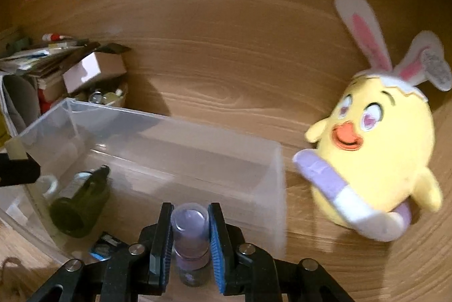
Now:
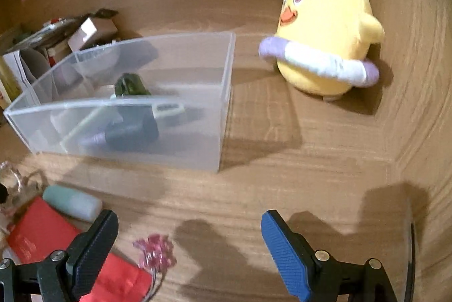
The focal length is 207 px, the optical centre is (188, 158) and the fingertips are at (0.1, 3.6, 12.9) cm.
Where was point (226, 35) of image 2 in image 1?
[268, 144]
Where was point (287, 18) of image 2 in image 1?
[346, 140]
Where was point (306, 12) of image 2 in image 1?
[371, 143]
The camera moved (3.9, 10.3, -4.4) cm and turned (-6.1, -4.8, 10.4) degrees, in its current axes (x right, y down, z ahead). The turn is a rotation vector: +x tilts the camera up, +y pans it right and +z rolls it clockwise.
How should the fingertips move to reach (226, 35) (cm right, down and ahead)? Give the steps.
Match in image 1: (268, 144)
Lens distortion: too large to triangulate
Depth ≈ 21.9 cm
Right of the camera ≈ 4.6 cm
Down from the camera ≈ -15.1 cm
From the fingertips = (right, down, depth) − fingertips = (4.6, -15.1, 21.9) − (0.1, 3.6, 12.9) = (4.5, -18.7, 9.0) cm
If I closed now, would that point be between the fingertips? no
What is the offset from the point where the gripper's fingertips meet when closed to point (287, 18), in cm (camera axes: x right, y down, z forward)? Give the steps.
Match in image 1: (346, 140)
Lens distortion: large, but it has little effect on this depth
Corrected for the turn = (346, 140) rotated by (6.1, 4.8, -10.4) degrees = (371, 83)
Parallax in x = 371 − 287 = 84 px
Pixels from centre = 371 − 188 = 183 px
Depth = (focal length × move right − pixels from centre × move ahead) ÷ parallax = (207 × 3.9 − 183 × (-4.4)) ÷ 84 = (807.3 − (-805.2)) ÷ 84 = 1612.5 ÷ 84 = 19.2 cm
Right of the camera ≈ 12.4 cm
Down from the camera ≈ -17.4 cm
From the fingertips = (right, down, depth) − fingertips = (12.4, -17.4, 19.2) − (0.1, 3.6, 12.9) = (12.3, -21.0, 6.3) cm
If I closed now, would that point be between the fingertips? no
